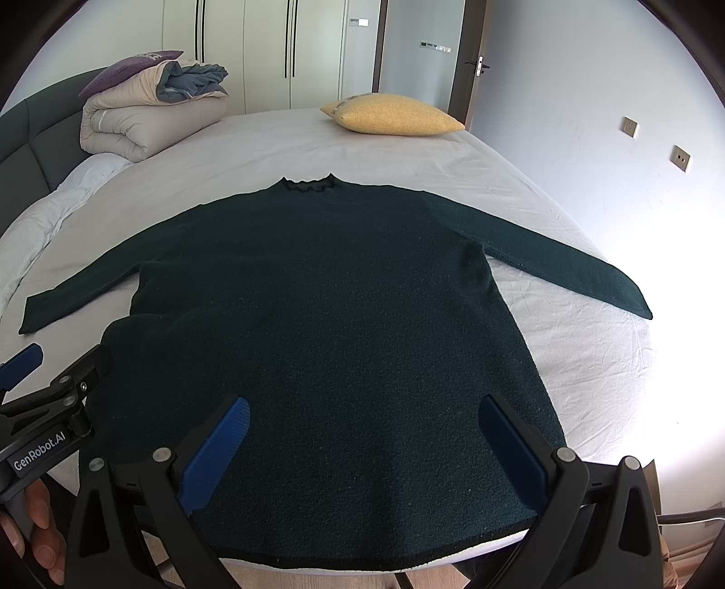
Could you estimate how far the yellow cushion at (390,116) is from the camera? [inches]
28.7 inches from the camera.
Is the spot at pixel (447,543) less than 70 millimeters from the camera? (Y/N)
N
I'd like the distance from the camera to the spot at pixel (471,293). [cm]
Around 31.9 centimeters.
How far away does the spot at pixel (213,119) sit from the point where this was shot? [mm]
It's 1116 millimeters away.
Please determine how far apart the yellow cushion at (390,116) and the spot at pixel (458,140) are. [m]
My estimate is 0.283 meters.
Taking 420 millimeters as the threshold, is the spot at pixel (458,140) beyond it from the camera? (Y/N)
Y
